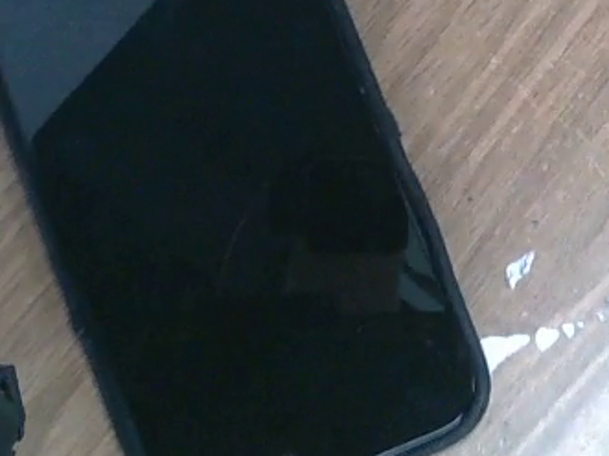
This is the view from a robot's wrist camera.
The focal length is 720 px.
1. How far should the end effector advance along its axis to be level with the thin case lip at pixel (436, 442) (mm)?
~41 millimetres
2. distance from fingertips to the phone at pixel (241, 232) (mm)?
~65 millimetres
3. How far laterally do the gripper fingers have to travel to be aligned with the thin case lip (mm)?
18 millimetres to the right
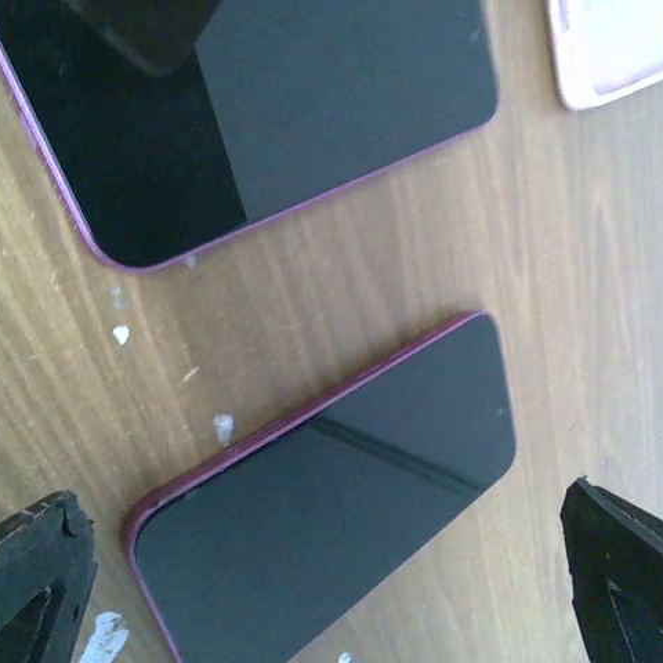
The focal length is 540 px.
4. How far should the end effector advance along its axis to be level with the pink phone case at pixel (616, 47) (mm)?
~205 millimetres
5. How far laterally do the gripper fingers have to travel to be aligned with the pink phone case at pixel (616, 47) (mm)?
132 millimetres to the right
